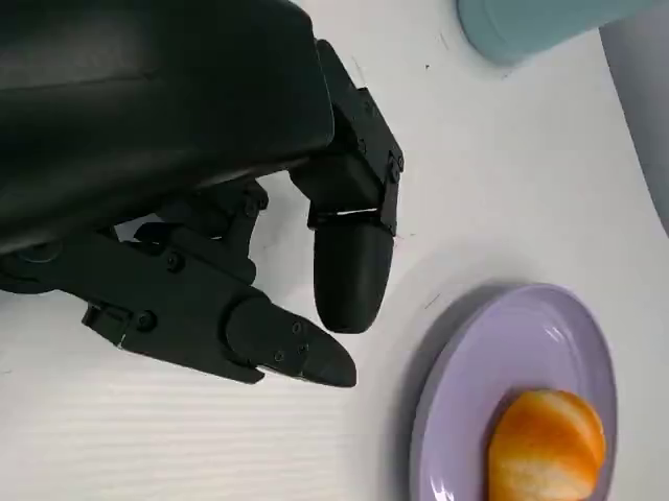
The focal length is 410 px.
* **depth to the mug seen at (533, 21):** 233 mm
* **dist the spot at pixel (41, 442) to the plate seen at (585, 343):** 328 mm
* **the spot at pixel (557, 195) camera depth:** 322 mm
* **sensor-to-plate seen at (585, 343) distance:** 301 mm
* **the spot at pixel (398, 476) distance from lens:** 232 mm
